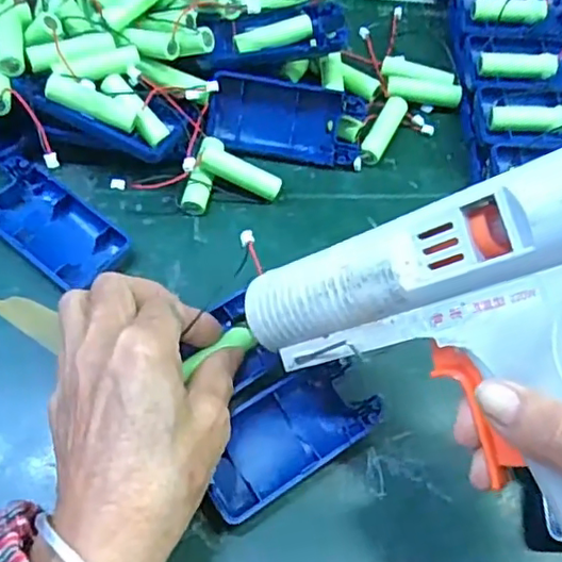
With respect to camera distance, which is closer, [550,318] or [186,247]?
[550,318]

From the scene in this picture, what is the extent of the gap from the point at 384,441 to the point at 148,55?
258 millimetres

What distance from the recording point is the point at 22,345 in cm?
33.5

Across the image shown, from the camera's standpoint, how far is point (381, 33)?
46.4cm

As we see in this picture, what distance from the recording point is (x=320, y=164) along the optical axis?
40.2 centimetres

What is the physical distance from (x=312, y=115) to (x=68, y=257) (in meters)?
0.169

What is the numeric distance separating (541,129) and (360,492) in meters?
0.242

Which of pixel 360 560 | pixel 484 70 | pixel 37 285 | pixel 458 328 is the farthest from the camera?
pixel 484 70

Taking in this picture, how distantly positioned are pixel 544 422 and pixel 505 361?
1.07 inches

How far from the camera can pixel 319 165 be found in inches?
15.85

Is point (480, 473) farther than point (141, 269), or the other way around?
point (141, 269)

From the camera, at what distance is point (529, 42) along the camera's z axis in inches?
16.92

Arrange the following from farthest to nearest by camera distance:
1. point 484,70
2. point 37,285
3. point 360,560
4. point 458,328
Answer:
point 484,70, point 37,285, point 360,560, point 458,328

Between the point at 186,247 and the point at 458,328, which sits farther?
the point at 186,247

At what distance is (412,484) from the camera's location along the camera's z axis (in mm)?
317

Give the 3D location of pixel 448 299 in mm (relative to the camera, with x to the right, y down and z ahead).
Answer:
(63, 7, 242)

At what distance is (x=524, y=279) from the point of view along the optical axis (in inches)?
8.74

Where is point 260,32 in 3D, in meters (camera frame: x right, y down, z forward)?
(-0.013, -0.152, 0.397)

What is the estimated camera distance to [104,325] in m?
0.276

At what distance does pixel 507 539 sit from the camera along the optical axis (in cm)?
30.3

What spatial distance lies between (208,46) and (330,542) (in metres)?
0.278

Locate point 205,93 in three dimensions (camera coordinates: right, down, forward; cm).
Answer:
(-4.4, -11.1, 38.5)

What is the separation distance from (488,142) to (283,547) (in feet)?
0.851
